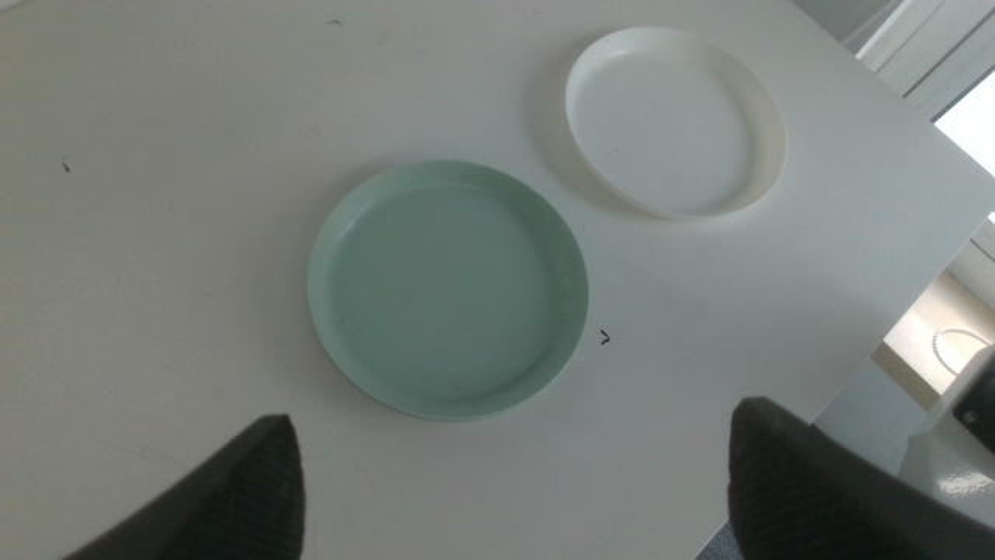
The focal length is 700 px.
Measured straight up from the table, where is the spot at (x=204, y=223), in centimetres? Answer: 0.0
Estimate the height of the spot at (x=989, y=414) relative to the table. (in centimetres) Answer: 8.4
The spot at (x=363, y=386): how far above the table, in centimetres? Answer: 2.3
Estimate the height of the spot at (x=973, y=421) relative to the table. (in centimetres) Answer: 7.2
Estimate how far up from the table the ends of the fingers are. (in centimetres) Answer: 32.3
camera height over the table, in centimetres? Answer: 44.1
